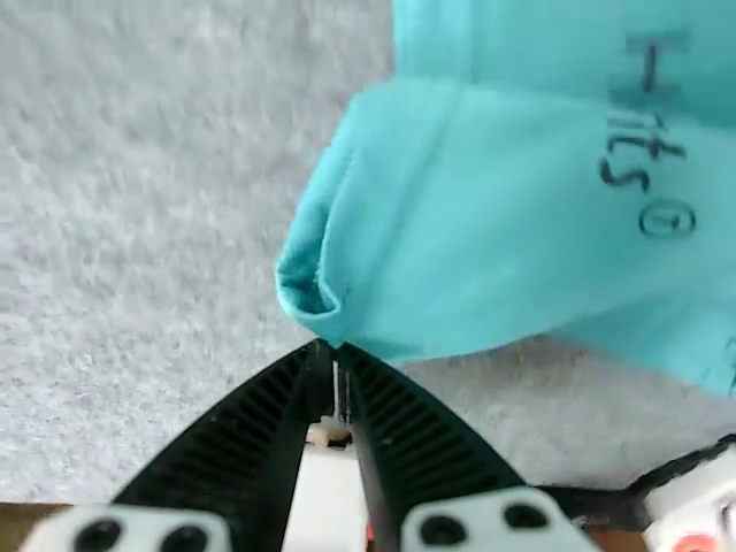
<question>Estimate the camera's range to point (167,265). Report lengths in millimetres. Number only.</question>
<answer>201</answer>
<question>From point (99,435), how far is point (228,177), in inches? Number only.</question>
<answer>6.7</answer>
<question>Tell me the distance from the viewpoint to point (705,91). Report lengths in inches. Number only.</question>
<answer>5.7</answer>
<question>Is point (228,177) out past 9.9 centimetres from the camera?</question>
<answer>yes</answer>
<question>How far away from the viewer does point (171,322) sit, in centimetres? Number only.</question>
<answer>21.8</answer>
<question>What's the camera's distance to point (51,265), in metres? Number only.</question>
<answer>0.208</answer>
